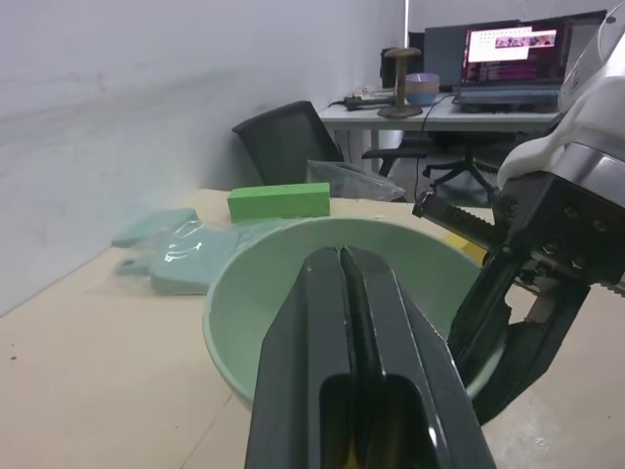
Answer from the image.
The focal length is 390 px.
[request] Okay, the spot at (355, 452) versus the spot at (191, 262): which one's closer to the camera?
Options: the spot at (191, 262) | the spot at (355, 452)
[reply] the spot at (355, 452)
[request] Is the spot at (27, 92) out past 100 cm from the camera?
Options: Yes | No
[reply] No
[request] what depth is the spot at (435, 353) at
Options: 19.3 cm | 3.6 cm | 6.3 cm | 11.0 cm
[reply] 6.3 cm
